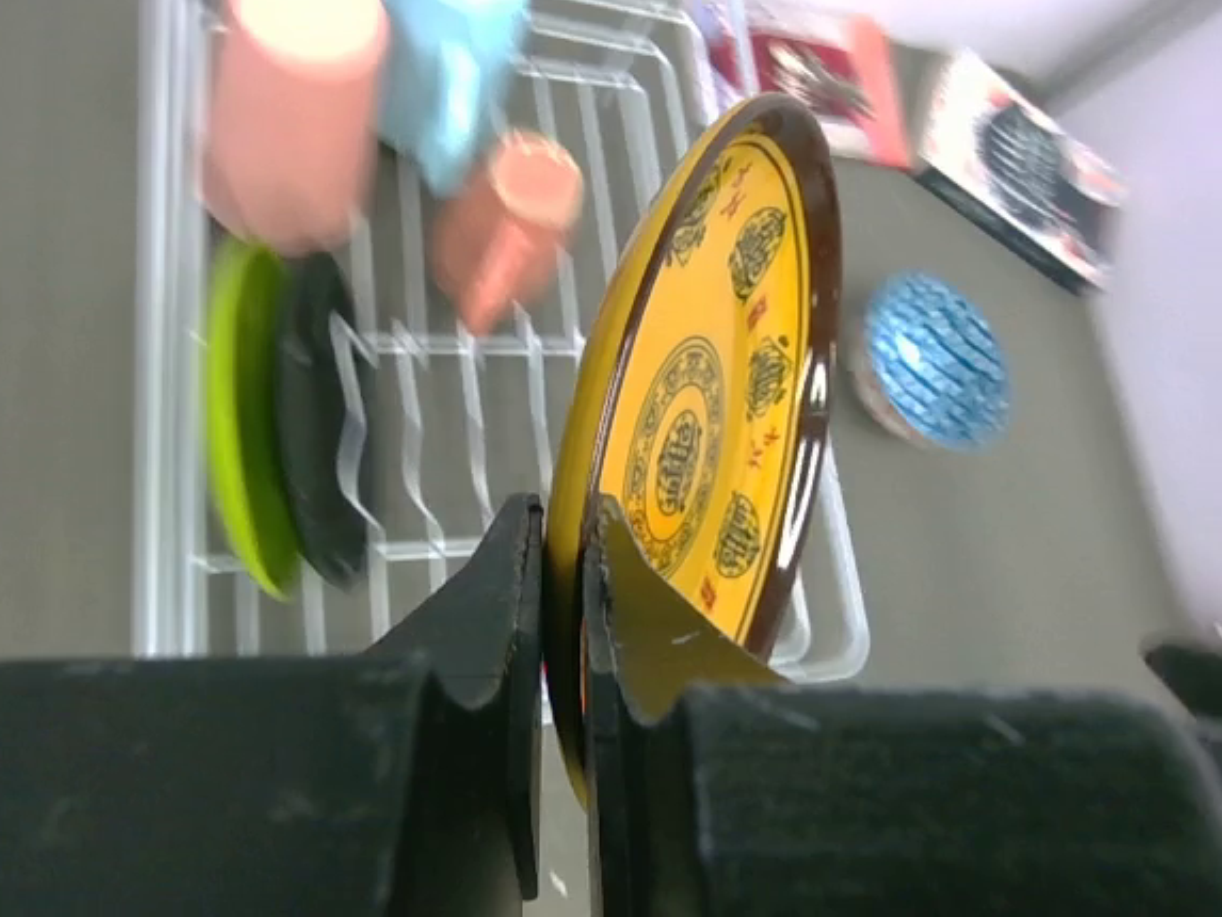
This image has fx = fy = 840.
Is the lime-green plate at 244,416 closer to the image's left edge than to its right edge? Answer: yes
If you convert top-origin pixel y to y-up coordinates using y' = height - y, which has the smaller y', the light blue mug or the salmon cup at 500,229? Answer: the salmon cup
